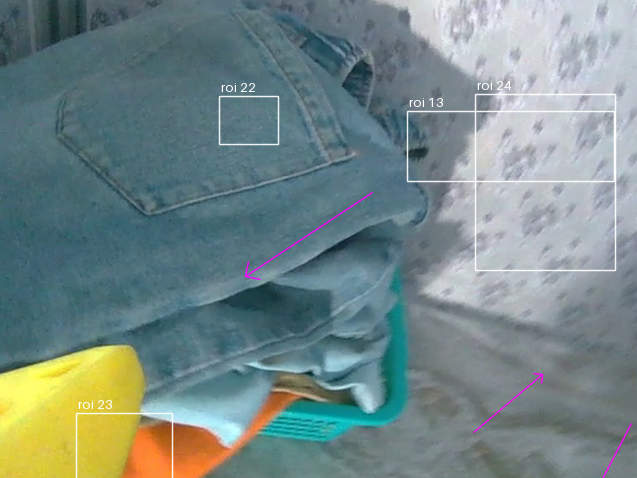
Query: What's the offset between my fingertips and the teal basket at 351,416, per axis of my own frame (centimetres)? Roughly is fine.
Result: left: 3, down: 27, forward: 21
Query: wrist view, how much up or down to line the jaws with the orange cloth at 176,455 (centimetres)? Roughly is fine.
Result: down: 24
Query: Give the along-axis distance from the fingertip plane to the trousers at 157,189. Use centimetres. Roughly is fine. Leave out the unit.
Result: 19
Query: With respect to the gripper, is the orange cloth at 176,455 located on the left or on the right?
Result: left
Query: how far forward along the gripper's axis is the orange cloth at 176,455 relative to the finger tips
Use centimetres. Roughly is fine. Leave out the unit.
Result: 15
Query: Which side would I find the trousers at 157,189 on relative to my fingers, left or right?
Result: left
